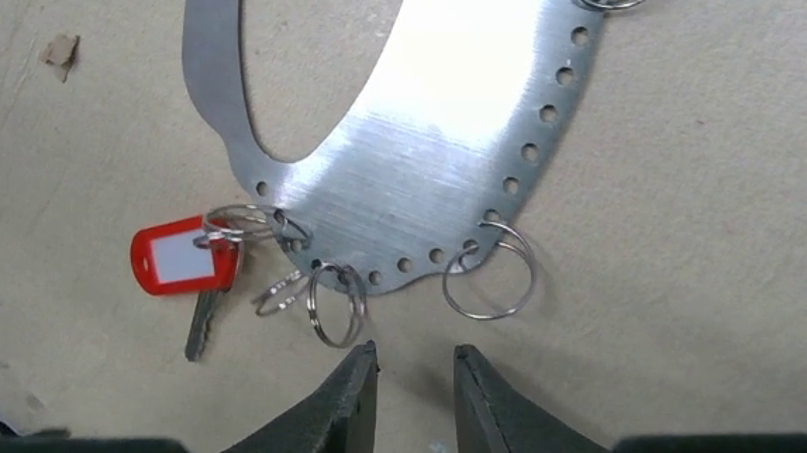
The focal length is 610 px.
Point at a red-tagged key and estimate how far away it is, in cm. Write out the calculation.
Location: (178, 269)
Endpoints: (181, 221), (188, 291)
Size in the image = √((188 − 181)² + (291 − 221)²) = 70 px
Physical size ≈ 2.2 cm
Depth = focal length × physical size ÷ size in the image = 610 × 2.2 ÷ 70 = 19.2 cm
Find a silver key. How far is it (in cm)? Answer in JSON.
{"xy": [207, 298], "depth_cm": 18.9}
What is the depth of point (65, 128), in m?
0.205
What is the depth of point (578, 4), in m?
0.143
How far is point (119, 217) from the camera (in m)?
0.202
